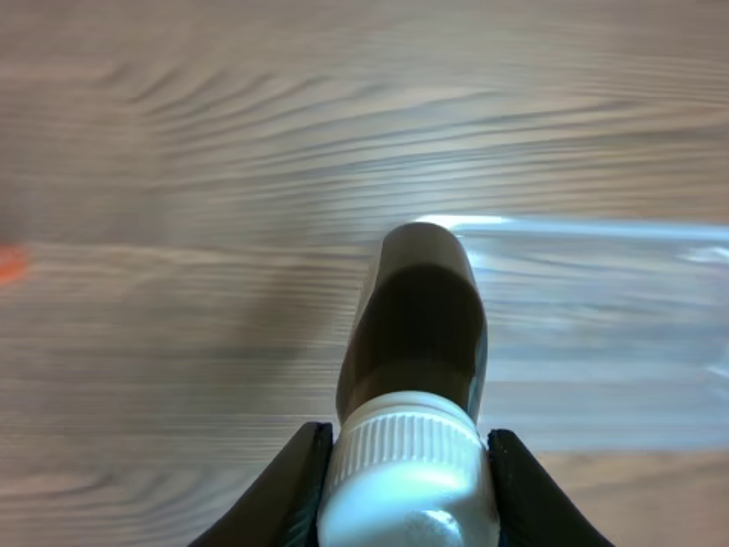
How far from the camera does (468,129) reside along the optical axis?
1.174ft

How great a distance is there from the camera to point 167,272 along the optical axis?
354 millimetres

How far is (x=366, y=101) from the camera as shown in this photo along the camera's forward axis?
1.155 feet

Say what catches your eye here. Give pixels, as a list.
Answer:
- dark brown bottle (416, 328)

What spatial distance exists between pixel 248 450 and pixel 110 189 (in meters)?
0.206

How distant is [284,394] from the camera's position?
365 millimetres

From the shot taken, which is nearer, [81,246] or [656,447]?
[81,246]

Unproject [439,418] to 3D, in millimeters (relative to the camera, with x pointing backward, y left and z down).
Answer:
(-84, -13, 25)

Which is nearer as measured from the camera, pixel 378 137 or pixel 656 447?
pixel 378 137

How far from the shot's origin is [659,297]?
1.235 ft

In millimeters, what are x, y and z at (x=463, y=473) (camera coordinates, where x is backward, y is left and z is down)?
(-76, -16, 31)

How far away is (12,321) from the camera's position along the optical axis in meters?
0.351

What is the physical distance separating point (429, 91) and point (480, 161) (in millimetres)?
63

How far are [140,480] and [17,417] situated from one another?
0.093m

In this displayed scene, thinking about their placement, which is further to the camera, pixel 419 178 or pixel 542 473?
pixel 419 178

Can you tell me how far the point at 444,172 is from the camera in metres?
0.359

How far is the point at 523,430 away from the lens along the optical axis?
37.9 centimetres

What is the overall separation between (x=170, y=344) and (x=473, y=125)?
267 mm
